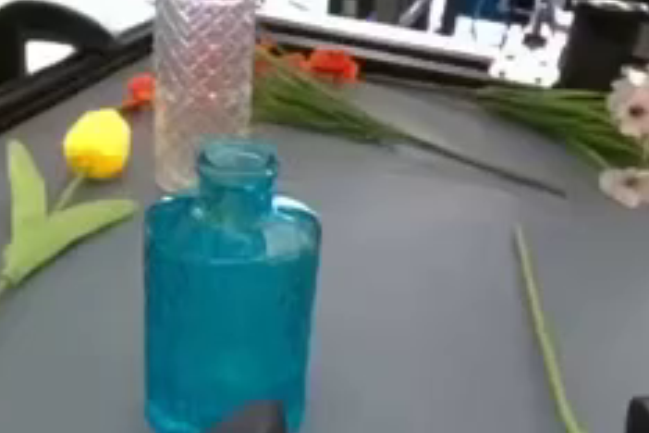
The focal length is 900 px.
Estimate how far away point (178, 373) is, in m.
0.327
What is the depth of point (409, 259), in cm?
49.0
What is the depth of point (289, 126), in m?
0.638
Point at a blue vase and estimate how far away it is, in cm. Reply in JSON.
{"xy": [234, 237], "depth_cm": 30.6}
